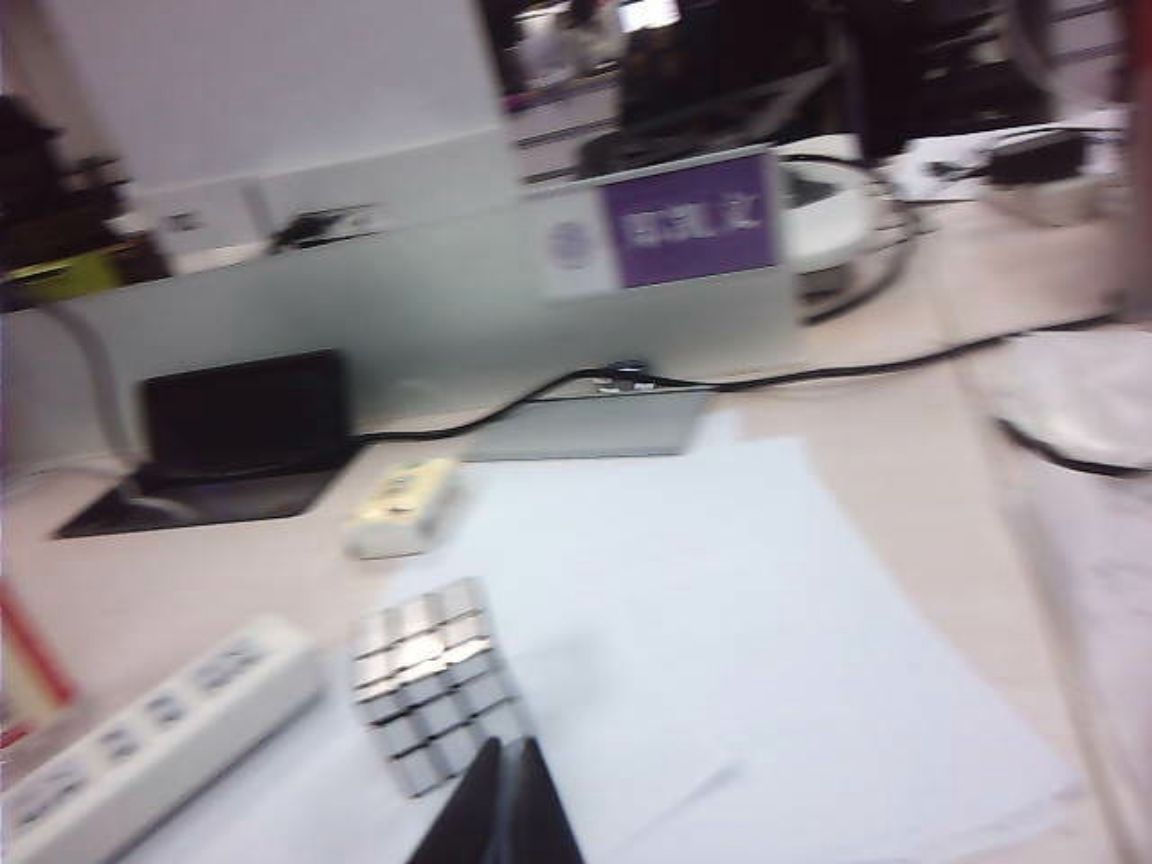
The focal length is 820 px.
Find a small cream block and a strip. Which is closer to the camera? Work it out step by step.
Small cream block: pixel (400, 508), depth: about 53.6 cm
Strip: pixel (153, 728), depth: about 39.1 cm
Depths: 39.1 < 53.6
Closer: strip
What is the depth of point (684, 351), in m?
0.65
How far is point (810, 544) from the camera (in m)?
0.44
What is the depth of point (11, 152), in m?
1.98
